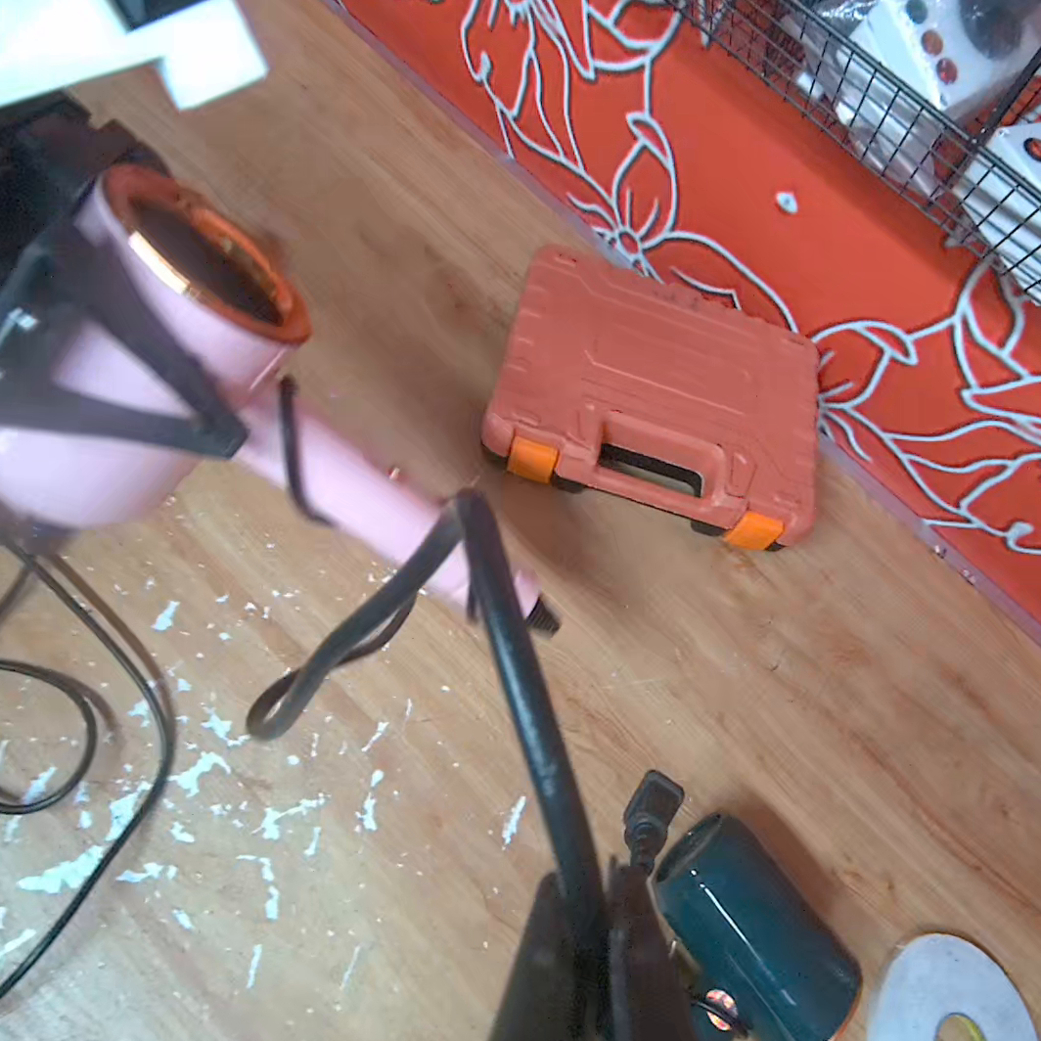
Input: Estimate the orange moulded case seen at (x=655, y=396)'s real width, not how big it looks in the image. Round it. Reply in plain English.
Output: The orange moulded case seen at (x=655, y=396): about 26 centimeters.
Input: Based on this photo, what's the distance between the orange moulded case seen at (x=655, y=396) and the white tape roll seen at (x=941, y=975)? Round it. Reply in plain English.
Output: 43 centimeters
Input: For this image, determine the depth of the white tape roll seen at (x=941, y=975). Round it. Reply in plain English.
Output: Its depth is about 45 centimeters.
